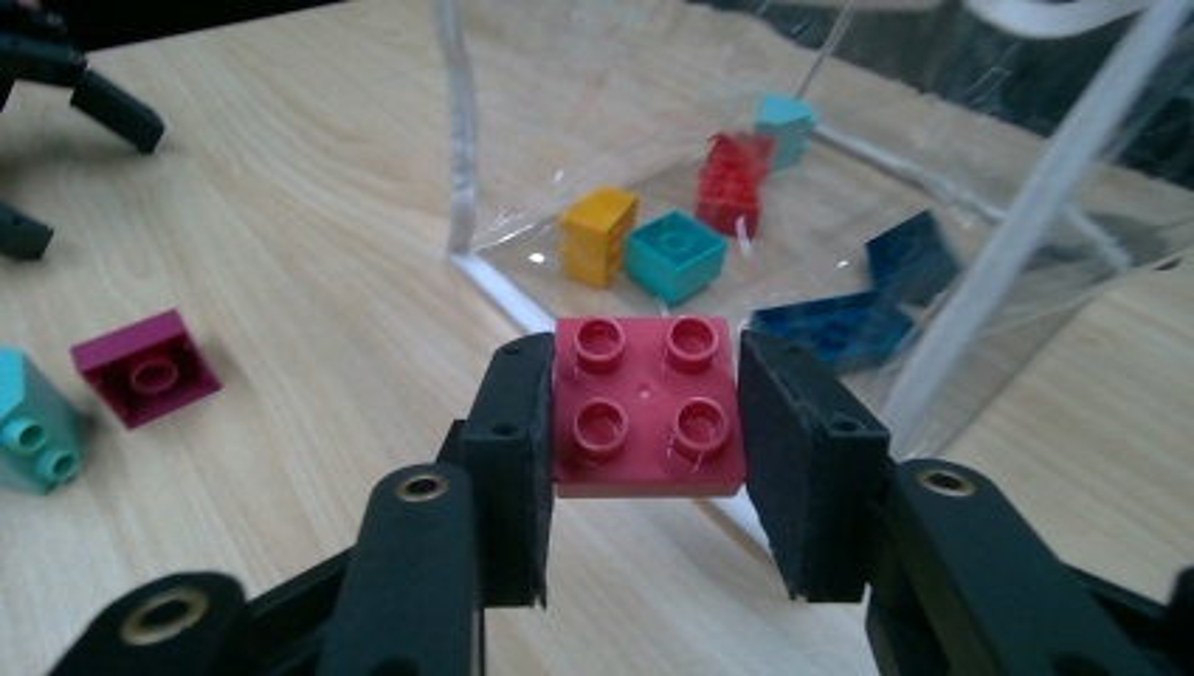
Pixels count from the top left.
Measured across, the teal block @ (674, 246) comes to 4 cm.
Of the teal block @ (674, 246) and the red block @ (649, 429), the lower depth value goes to the red block.
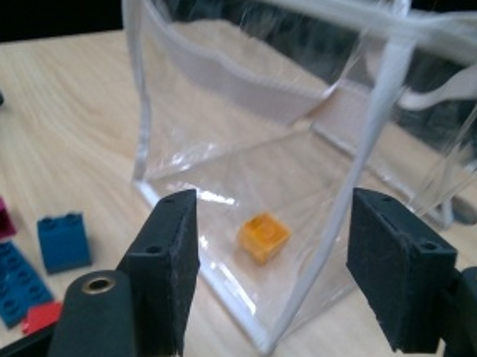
Measured across, the orange block comes to 3 cm.
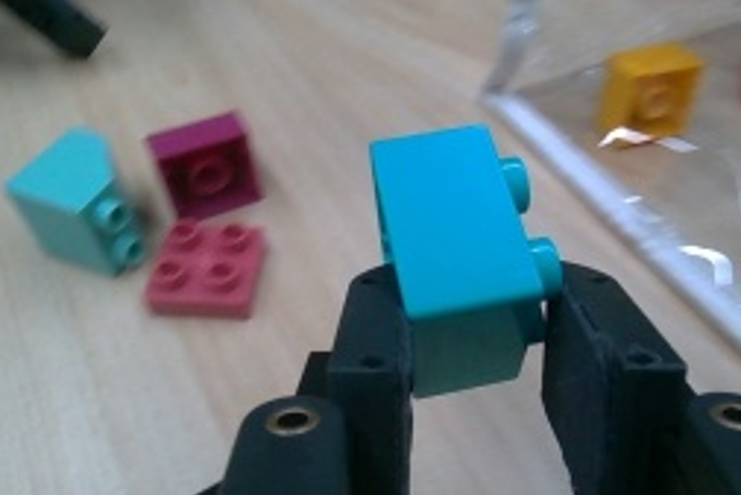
Measured across, the red block @ (206, 273) comes to 3 cm.
